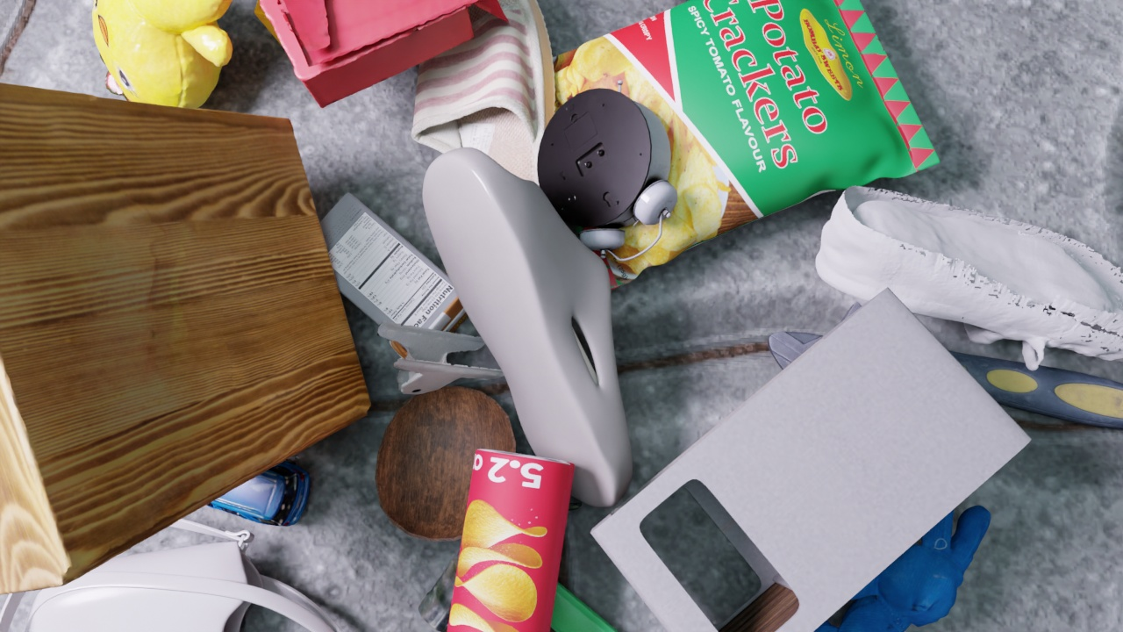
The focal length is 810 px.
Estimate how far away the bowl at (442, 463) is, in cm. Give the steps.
Edges: (480, 391), (394, 523)
True size across the view: about 11.7 cm
Size in pixels = sqrt((480 - 394)^2 + (523 - 391)^2) = 158 px
Depth = focal length * true size / size in pixels = 810 * 11.7 / 158 = 60.0 cm
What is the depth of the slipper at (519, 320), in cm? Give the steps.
Edges: (455, 148), (621, 497)
True size across the view: about 26.7 cm
Size in pixels = sqrt((621 - 455)^2 + (497 - 148)^2) = 386 px
Depth = focal length * true size / size in pixels = 810 * 26.7 / 386 = 56.0 cm
